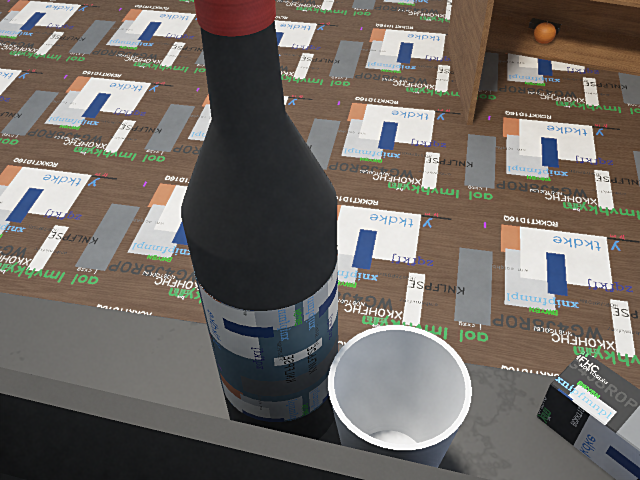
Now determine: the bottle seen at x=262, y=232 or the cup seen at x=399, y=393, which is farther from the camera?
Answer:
I think the cup.
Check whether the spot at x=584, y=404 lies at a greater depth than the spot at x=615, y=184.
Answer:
no
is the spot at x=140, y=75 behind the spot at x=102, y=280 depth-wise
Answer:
yes
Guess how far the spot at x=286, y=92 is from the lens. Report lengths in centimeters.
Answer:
The spot at x=286, y=92 sits about 185 cm away.
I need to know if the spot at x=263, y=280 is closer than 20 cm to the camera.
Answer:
no
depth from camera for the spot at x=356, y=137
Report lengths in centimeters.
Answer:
171 cm from the camera.
